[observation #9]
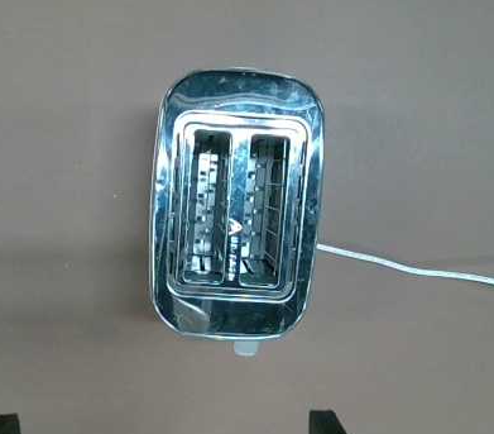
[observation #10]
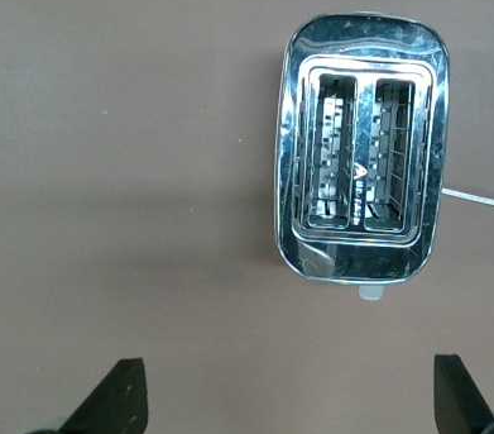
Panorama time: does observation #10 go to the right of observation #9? No
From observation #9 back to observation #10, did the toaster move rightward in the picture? Yes
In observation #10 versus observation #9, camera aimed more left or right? Left
